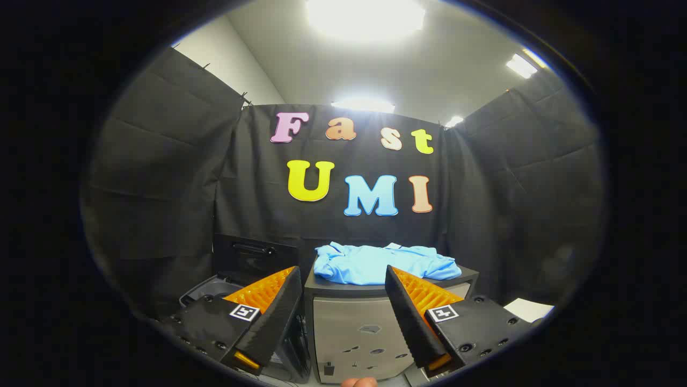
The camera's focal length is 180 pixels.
<question>I want to know how far the square black-and-white marker near 244,312 is from the camera. [millimetres] Roughly is fine. Reply in plain English.</question>
<answer>The square black-and-white marker near 244,312 sits about 59 mm away.</answer>
<question>I want to know how far point 433,199 is from the camera. [millimetres] Roughly is fine. Reply in plain English.</question>
<answer>Point 433,199 sits about 1137 mm away.</answer>
<question>I want to know how far point 426,111 is from the camera. [millimetres] Roughly is fine. Reply in plain English.</question>
<answer>Point 426,111 sits about 2421 mm away.</answer>
<question>I want to know how far point 359,264 is from the camera. [millimetres] Roughly is fine. Reply in plain English.</question>
<answer>Point 359,264 sits about 334 mm away.</answer>
